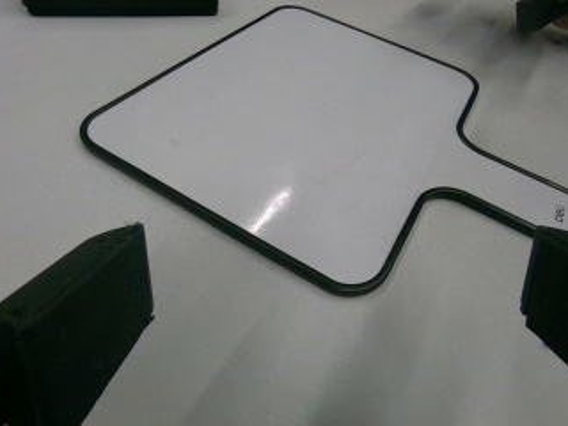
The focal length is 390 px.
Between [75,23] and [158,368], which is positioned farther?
[75,23]

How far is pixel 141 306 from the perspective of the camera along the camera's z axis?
0.270ft

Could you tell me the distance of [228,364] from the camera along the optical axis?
0.13 meters

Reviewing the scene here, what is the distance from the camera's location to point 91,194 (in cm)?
17.3

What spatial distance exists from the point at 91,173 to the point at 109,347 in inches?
5.09

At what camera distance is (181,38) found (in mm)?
263

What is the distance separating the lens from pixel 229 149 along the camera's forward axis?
7.65 inches

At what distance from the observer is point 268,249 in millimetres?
159

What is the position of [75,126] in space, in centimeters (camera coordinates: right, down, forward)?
(-10.5, -4.4, 19.9)

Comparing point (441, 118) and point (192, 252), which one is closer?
point (192, 252)

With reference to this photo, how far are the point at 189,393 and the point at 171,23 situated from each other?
0.812 feet

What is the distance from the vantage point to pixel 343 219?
0.568 ft

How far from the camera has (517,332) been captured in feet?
0.48

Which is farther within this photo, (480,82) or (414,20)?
(414,20)

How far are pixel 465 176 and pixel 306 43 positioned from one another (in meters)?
0.15

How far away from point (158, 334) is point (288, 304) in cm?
4.7

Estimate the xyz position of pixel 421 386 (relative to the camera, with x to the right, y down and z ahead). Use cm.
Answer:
(4.8, 6.1, 13.2)

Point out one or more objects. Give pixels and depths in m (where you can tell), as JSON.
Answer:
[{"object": "whiteboard", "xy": [281, 134], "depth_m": 0.206}, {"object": "handle", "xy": [529, 190], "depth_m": 0.195}, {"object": "eraser block", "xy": [121, 6]}]
